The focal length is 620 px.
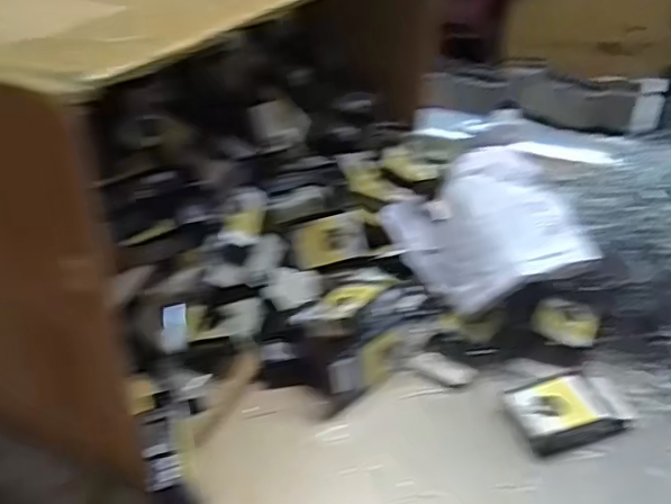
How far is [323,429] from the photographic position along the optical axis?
52.4cm

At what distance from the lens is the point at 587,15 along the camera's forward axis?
2.085 metres

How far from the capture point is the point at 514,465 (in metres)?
0.483

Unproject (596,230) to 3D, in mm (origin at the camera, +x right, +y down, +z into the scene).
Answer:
(234, -20, 559)

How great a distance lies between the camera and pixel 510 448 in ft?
1.613

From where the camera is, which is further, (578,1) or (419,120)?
(578,1)

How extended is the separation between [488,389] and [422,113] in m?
0.474

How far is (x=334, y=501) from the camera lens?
0.477 meters

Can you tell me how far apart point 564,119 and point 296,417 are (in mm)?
738

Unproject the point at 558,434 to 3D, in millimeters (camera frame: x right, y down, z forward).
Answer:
(175, 143, 489)

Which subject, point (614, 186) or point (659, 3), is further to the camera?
point (659, 3)

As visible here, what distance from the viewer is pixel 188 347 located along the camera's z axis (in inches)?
21.33

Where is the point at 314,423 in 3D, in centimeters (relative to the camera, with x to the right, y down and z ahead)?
(-1.8, 14.5, 52.8)

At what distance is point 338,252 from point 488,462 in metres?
0.240

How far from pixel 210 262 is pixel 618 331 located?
0.375 metres

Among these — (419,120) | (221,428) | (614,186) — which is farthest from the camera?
(419,120)

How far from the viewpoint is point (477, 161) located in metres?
0.673

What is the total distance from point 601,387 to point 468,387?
112 millimetres

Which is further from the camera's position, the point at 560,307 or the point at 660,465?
the point at 560,307

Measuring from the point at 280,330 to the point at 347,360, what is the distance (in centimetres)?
7.6

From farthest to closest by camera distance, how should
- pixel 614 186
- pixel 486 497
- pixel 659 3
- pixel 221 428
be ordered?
pixel 659 3 → pixel 614 186 → pixel 221 428 → pixel 486 497

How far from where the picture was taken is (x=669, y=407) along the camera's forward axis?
51.9 centimetres

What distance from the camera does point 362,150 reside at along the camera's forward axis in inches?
31.85
